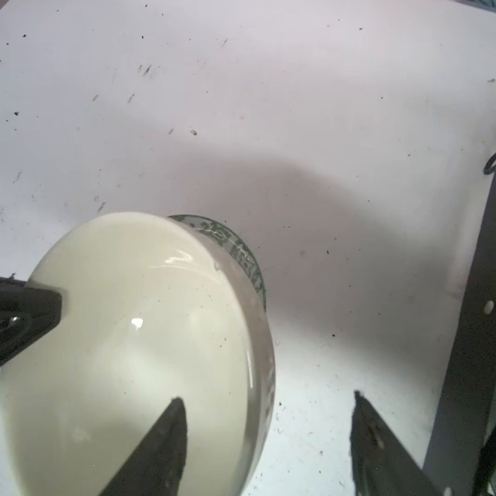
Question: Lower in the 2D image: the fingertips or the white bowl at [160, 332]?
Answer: The fingertips.

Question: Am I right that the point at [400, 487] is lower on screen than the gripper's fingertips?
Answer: Yes.

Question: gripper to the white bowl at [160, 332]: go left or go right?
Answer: Left.

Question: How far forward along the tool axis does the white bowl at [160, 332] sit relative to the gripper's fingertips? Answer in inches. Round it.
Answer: Approx. 2 inches.

